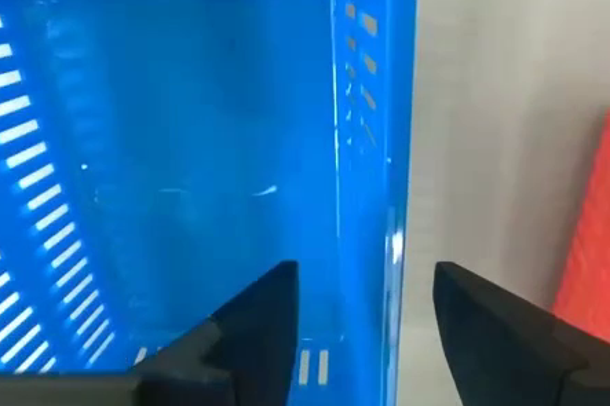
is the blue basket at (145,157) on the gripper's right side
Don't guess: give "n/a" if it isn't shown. no
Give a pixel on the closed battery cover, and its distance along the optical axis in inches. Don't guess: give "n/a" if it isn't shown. n/a
